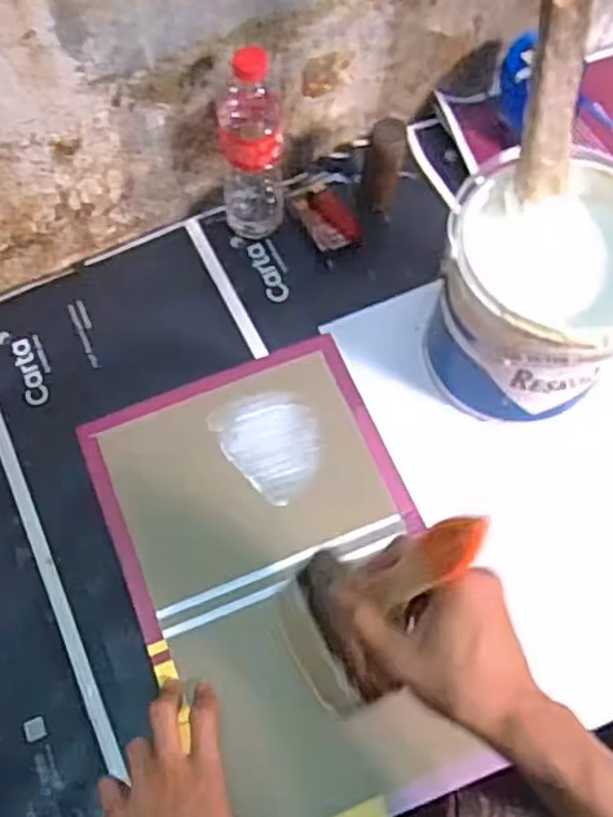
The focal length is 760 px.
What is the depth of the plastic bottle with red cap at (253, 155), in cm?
78.5
